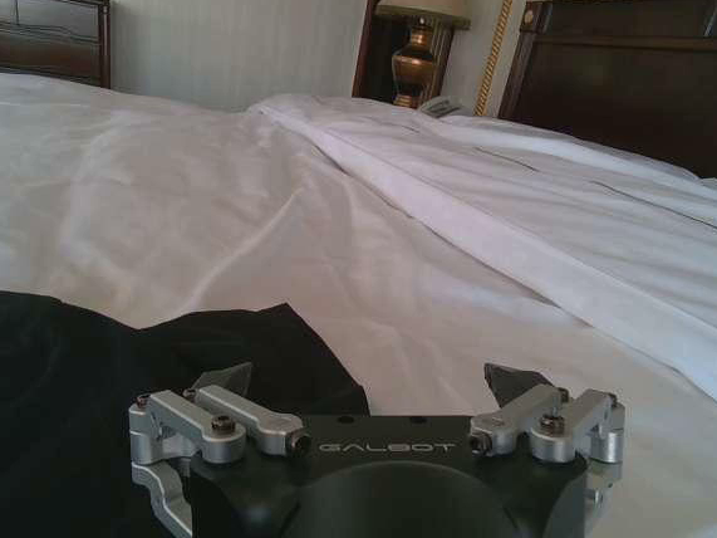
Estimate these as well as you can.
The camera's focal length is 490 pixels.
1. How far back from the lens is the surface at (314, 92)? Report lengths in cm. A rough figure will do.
approx. 342 centimeters
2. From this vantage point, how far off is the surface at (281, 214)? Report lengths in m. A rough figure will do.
approx. 0.56 meters
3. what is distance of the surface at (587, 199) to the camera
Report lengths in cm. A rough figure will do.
approx. 57 centimeters
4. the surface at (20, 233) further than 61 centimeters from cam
no
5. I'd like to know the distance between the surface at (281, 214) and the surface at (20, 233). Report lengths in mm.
approx. 254 millimeters
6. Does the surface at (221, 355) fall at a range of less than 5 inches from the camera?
no
